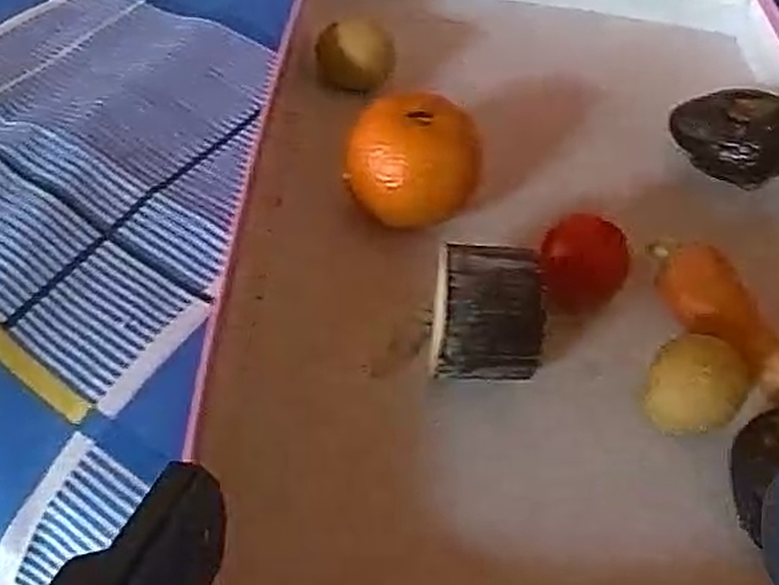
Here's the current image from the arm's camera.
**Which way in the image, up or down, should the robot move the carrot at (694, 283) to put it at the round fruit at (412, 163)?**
Up.

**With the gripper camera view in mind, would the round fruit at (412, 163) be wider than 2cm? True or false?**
True.

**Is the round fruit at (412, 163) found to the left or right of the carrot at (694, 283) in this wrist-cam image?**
Left.

